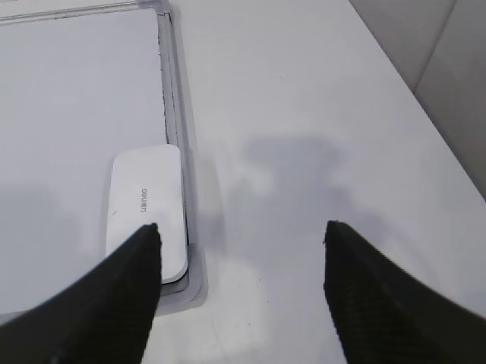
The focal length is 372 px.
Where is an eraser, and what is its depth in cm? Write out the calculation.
Location: (145, 209)
Opposite edges: (107, 218), (183, 213)
Apparent span = √((183 - 107)² + (218 - 213)²) = 76 px
True span ≈ 6.2 cm
Distance from the camera = focal length · true span / apparent span = 372 · 6.2 / 76 = 30.3 cm
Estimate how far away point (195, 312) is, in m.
0.298
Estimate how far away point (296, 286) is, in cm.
31.0
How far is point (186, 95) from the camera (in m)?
0.447
